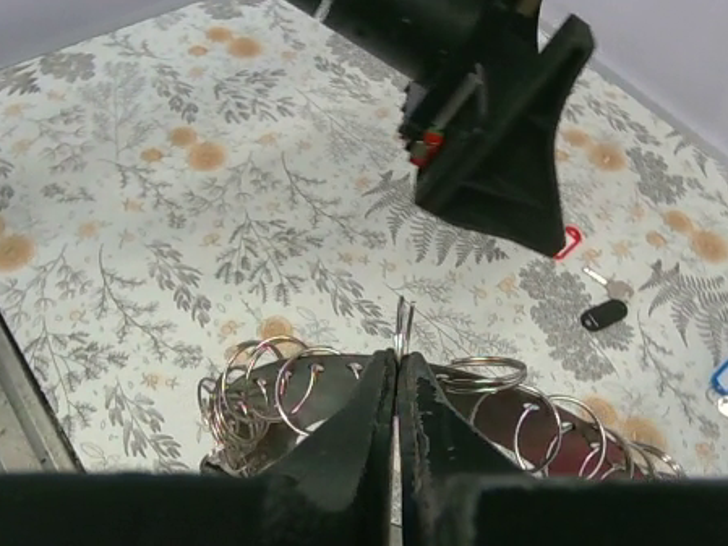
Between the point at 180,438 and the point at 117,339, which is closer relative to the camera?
the point at 180,438

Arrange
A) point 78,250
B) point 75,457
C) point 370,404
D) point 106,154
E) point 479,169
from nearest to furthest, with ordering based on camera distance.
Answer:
point 370,404
point 479,169
point 75,457
point 78,250
point 106,154

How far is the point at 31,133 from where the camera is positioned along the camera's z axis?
2.220ft

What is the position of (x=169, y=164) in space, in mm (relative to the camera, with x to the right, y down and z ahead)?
(-197, -110, 660)

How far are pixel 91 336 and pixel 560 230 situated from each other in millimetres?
412

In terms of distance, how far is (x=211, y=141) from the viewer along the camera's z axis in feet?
2.230

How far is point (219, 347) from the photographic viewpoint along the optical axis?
1.789 feet

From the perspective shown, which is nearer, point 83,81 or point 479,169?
point 479,169

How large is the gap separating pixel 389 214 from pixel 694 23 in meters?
0.405

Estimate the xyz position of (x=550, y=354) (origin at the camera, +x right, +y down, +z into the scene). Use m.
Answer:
(0.165, 0.072, 0.552)

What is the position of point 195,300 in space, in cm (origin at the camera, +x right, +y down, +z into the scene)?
(-14.8, 2.4, 57.1)

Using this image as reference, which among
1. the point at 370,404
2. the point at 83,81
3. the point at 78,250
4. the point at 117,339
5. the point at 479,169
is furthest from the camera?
the point at 83,81

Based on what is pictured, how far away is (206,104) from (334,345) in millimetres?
331

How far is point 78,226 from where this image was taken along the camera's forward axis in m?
0.613

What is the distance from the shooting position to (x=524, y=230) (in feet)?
1.010

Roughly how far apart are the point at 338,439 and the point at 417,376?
3.5cm

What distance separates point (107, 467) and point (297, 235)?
0.258m

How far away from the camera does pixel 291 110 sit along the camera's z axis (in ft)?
2.332

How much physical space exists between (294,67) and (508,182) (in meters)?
0.528

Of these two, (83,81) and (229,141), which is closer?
(229,141)

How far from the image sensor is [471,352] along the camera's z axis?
551 mm

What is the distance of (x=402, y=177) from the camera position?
66.2 centimetres

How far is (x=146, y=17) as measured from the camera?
80.8cm
